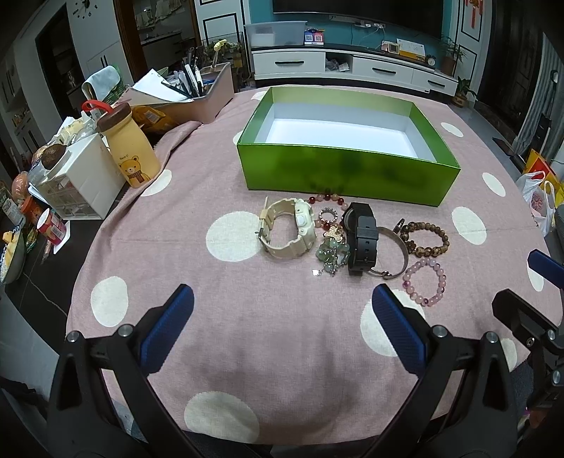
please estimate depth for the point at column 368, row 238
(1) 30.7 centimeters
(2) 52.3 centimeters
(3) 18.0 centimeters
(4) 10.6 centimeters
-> (3) 18.0 centimeters
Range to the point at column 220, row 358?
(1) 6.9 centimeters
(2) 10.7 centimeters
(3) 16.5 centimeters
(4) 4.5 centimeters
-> (3) 16.5 centimeters
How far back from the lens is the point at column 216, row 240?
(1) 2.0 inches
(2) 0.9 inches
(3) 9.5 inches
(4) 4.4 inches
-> (3) 9.5 inches
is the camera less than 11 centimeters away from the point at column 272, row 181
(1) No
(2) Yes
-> (1) No
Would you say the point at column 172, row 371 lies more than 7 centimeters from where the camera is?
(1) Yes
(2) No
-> (1) Yes
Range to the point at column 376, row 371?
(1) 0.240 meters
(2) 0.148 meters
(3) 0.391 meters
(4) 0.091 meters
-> (2) 0.148 meters
